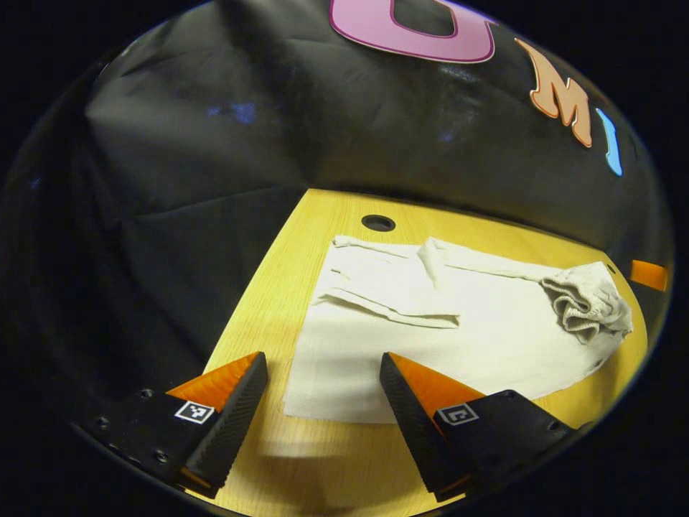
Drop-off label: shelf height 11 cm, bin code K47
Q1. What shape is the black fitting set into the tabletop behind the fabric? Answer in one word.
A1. Round

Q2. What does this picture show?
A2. It shows a black and orange gripper above a light wood-look table with a partly folded, whitish piece of fabric on it, in front of a dark backdrop with colorful letters.

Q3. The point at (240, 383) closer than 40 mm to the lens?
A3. No.

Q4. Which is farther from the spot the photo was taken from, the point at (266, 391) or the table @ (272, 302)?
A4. table @ (272, 302)

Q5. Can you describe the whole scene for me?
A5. A pale, whitish piece of fabric lies on a light wood-look table, partly folded over and bunched up at the right end. Two black and orange gripper fingers reach in from the bottom of the view. Behind the table hangs a dark sheet with large colorful letters on it.

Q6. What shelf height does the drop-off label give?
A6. The label gives a shelf height of 11 cm.

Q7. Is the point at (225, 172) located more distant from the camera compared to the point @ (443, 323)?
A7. Yes.

